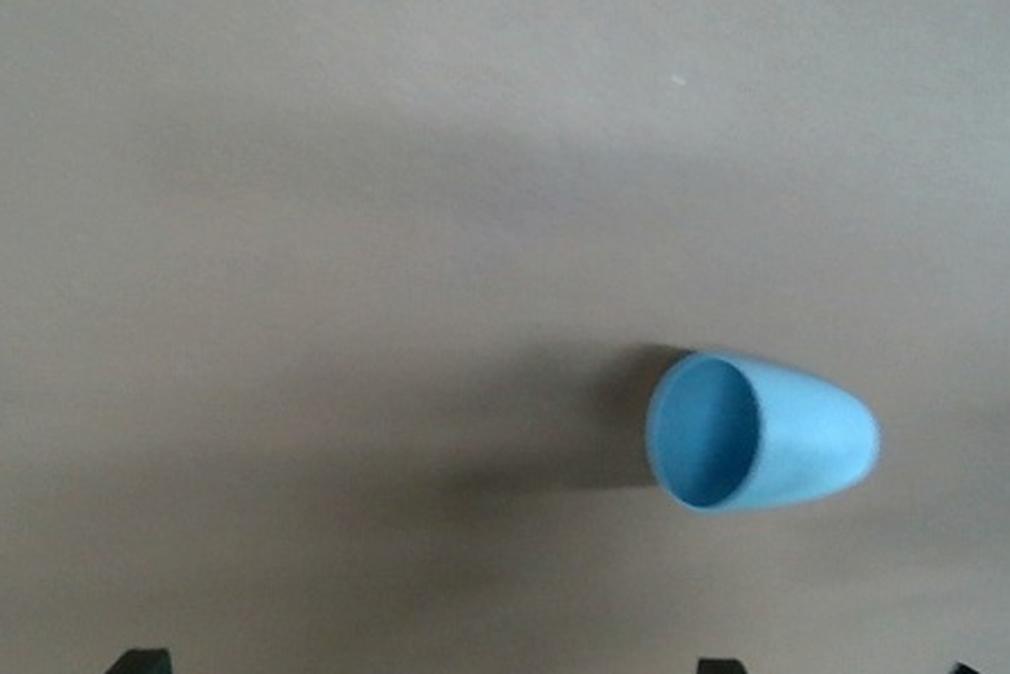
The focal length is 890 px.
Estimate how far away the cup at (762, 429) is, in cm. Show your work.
Physical size ~ 7.1 cm
Endpoints: (762, 361), (762, 507)
Size in pixels = 507 - 361 = 146 px
Distance from the camera = focal length * physical size / size in pixels = 890 * 7.1 / 146 = 43.3 cm
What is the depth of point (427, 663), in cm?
45.0
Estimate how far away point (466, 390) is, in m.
0.410
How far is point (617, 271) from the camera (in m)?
0.427
